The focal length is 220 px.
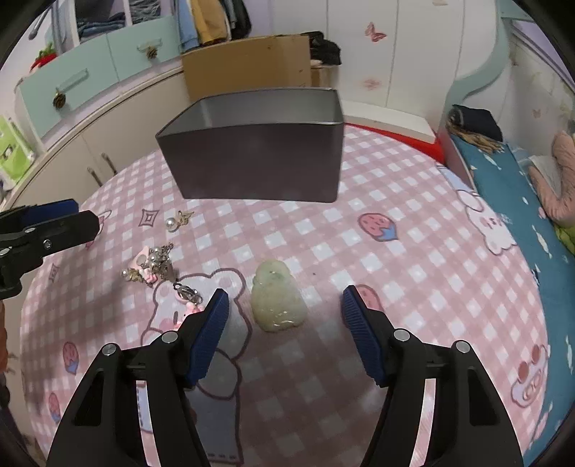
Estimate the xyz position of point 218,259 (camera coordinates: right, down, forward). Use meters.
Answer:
(-0.045, 0.014, 0.151)

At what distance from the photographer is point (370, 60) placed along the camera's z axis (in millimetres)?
920

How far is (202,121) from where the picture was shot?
0.676 ft

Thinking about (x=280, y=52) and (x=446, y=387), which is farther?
(x=280, y=52)

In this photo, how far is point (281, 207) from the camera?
177mm

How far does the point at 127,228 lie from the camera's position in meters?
0.178

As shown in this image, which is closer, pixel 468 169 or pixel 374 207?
pixel 374 207

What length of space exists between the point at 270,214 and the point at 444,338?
15.4 cm

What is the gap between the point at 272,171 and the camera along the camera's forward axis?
15.9cm

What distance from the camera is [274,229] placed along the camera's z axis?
0.536 ft

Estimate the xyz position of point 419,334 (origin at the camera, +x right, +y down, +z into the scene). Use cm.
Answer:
(8.2, 5.7, 10.7)

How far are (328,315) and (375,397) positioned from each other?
57 mm

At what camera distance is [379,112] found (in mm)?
1053

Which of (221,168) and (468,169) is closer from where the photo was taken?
(221,168)

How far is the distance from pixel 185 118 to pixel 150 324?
7.12 inches

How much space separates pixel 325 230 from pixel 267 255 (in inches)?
1.79

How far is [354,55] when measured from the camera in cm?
93.5

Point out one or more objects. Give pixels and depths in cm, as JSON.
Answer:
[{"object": "pink-checked bench", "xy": [395, 223], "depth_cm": 15.8}, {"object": "jade pendant", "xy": [276, 300], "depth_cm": 12.4}]
